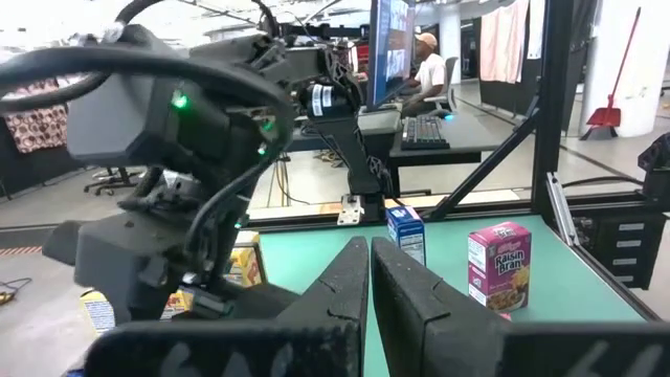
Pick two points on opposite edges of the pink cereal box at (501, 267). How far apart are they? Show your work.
Actual span ≈ 8.2 cm
Endpoints: (468, 267), (529, 267)
Span in pixels = 529 − 468 = 61 px
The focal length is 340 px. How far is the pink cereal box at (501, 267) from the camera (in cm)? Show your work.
Distance = focal length × actual span ÷ span in pixels = 340 × 8.2 ÷ 61 = 45.7 cm
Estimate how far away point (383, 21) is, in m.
0.987
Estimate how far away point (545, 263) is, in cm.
57.9
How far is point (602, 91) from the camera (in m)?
3.609
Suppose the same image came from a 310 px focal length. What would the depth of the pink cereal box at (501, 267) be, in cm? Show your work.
Distance = focal length × actual span ÷ span in pixels = 310 × 8.2 ÷ 61 = 41.7 cm
